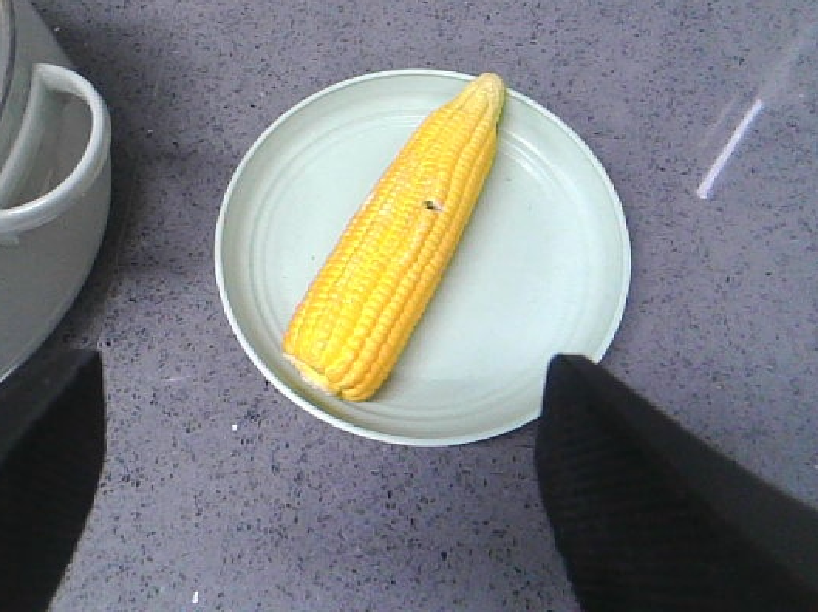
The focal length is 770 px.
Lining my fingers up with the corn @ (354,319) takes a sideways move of 1.3 cm right.
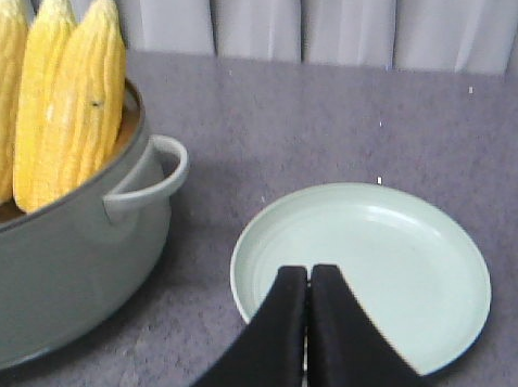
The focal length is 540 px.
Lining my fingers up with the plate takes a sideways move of 8.8 cm right.
